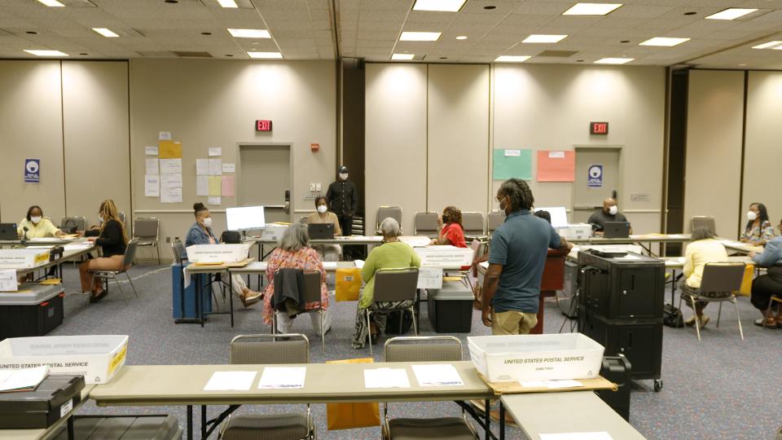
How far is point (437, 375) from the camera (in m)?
2.795
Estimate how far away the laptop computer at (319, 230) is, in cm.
834.4
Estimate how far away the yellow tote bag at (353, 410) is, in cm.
296.9
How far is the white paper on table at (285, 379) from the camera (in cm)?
275.2
